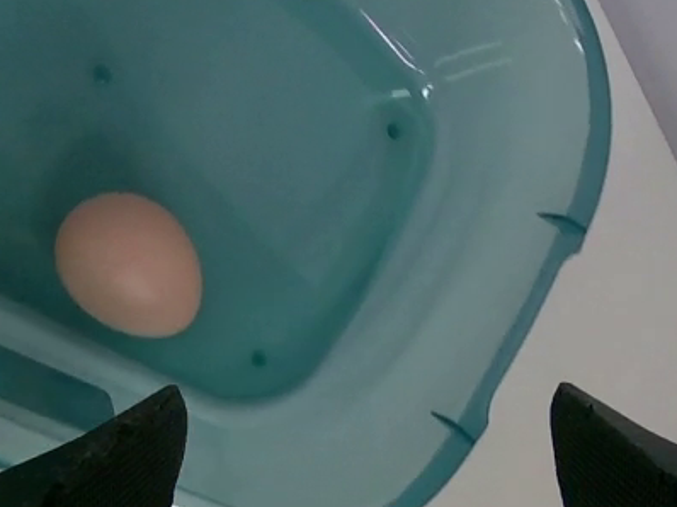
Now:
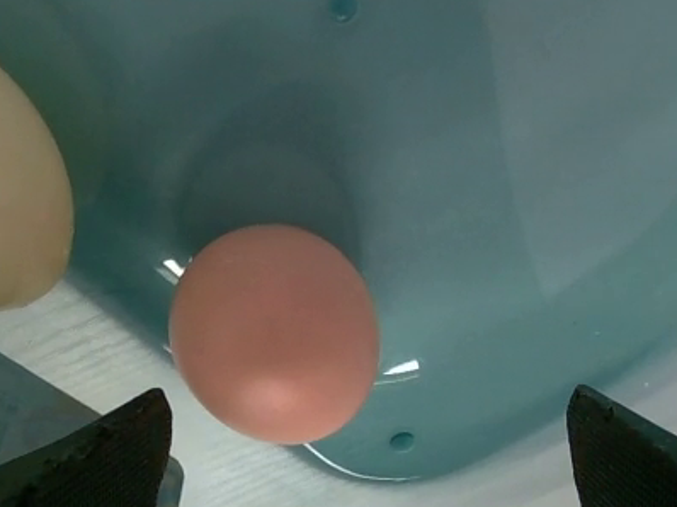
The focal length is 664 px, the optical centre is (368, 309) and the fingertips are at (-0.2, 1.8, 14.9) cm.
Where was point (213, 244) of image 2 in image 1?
[74, 211]
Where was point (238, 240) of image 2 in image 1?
[93, 204]
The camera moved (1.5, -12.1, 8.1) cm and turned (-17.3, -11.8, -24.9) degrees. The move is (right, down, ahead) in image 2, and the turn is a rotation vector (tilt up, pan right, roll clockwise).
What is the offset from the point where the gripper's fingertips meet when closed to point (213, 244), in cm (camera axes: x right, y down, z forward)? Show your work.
In image 1: (74, 211)
Lens distortion: small
With the camera's turn undone = (74, 211) rotated by (17.3, 11.8, 24.9) degrees = (313, -89)
Shift in y = -89 - 244 = -333 px
Pixels from centre = -89 - 309 = -398 px
Depth = (focal length · move down - pixels from centre · move ahead) / shift = (664 · (-12.1) - (-398) · 8.1) / (-333) = (-8034.4 - (-3223.8)) / (-333) = -4810.6 / (-333) = 14.4 cm
Right of the camera = (x - centre x) · depth / focal length = (213 - 368) · 14.4 / 664 = -3.4 cm
Down from the camera = (y - centre y) · depth / focal length = (244 - 309) · 14.4 / 664 = -1.4 cm
From the fingertips = (right, down, depth) - fingertips = (-3.4, -1.4, 14.4) - (-0.2, 1.8, 14.9) = (-3.2, -3.2, -0.5) cm
If I closed now, would that point be between the fingertips? no
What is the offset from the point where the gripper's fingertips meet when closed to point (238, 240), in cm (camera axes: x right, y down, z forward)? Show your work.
In image 1: (93, 204)
Lens distortion: small
With the camera's turn undone = (93, 204) rotated by (17.3, 11.8, 24.9) degrees = (334, -89)
Shift in y = -89 - 240 = -329 px
Pixels from centre = -89 - 309 = -398 px
Depth = (focal length · move down - pixels from centre · move ahead) / shift = (664 · (-12.1) - (-398) · 8.1) / (-329) = (-8034.4 - (-3223.8)) / (-329) = -4810.6 / (-329) = 14.6 cm
Right of the camera = (x - centre x) · depth / focal length = (238 - 368) · 14.6 / 664 = -2.9 cm
Down from the camera = (y - centre y) · depth / focal length = (240 - 309) · 14.6 / 664 = -1.5 cm
From the fingertips = (right, down, depth) - fingertips = (-2.9, -1.5, 14.6) - (-0.2, 1.8, 14.9) = (-2.7, -3.3, -0.3) cm
If I closed now, would that point be between the fingertips? no
